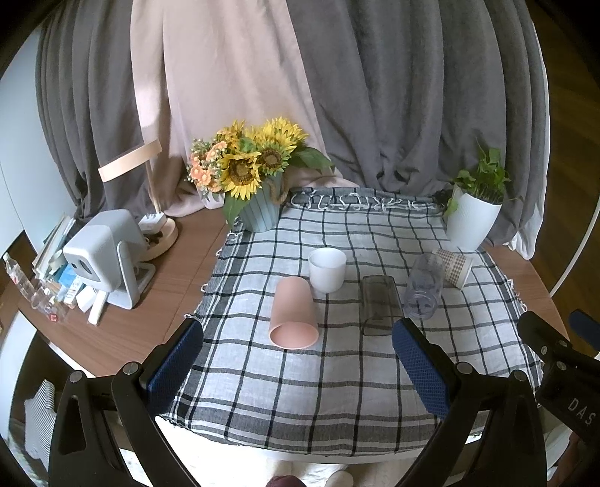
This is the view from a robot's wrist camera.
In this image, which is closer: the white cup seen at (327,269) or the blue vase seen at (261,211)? The white cup is closer to the camera.
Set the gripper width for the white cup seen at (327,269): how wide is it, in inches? 2.5 inches, roughly.
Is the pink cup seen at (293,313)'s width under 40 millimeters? No.
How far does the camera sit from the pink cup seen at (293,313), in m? It's 0.317 meters away.
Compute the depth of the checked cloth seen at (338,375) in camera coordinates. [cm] Roughly 30.4 centimeters from the viewpoint.
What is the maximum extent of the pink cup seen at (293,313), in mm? Looks like 120 millimeters.
